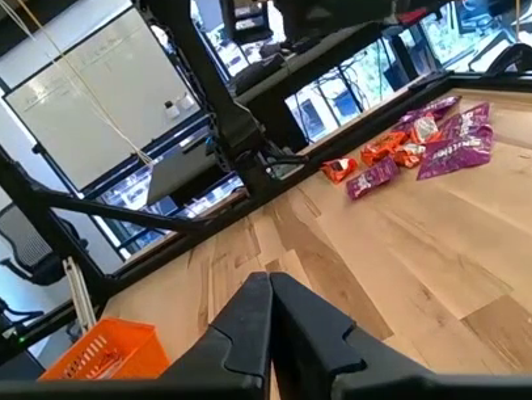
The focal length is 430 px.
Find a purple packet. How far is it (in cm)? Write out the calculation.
Position in the image: (379, 175)
Opposite edges: (348, 193), (395, 164)
Size in pixels = sqrt((395 - 348)^2 + (193 - 164)^2) = 55 px
Actual size: about 7.3 cm
Distance = focal length * actual size / size in pixels = 430 * 7.3 / 55 = 57.1 cm
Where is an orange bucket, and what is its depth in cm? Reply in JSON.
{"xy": [131, 358], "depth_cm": 42.3}
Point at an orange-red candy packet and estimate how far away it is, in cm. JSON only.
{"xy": [379, 148], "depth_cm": 64.6}
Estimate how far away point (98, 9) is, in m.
3.144
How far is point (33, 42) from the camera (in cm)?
317.3
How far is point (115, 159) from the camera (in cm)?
342.5
